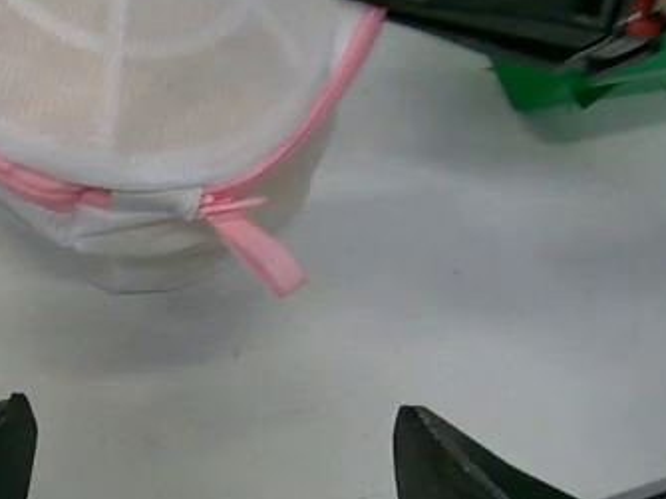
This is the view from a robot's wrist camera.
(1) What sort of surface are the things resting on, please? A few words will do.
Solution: A plain, whitish flat surface
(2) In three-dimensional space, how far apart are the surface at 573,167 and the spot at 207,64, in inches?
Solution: 14.3 in.
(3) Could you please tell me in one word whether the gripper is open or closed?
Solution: Open
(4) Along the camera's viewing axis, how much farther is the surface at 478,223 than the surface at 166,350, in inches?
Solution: 5.3 in.
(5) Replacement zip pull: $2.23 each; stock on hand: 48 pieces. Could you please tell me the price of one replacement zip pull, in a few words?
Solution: $2.23 each
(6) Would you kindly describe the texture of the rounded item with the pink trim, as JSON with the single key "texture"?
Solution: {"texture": "fine mesh"}
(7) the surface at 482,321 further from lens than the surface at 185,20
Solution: Yes.
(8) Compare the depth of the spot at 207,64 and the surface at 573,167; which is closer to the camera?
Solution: The spot at 207,64.
